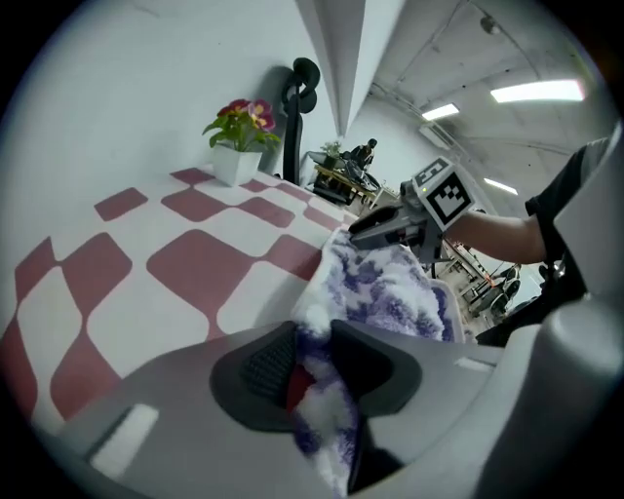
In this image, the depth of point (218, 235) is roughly 150mm.
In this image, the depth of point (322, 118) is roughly 1135mm.
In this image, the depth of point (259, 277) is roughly 135mm.
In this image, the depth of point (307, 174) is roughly 1910mm.
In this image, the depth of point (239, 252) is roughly 145mm.
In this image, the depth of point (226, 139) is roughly 185mm.
